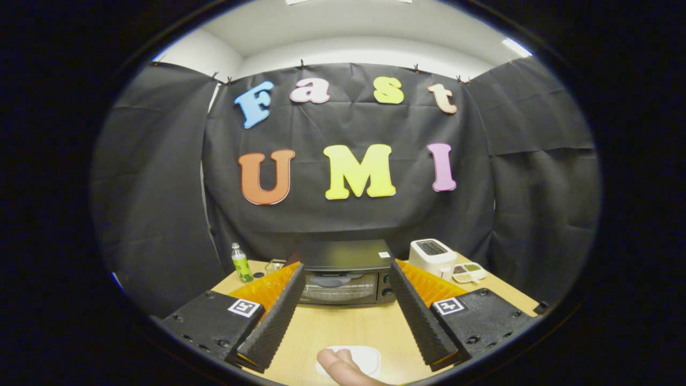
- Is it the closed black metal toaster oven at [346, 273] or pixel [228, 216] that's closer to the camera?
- the closed black metal toaster oven at [346, 273]
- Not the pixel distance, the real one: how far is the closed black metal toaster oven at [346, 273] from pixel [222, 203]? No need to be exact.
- 31in
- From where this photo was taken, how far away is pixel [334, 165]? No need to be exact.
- 34in
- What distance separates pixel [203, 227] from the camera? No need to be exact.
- 28in
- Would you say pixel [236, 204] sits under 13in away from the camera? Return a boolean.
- false
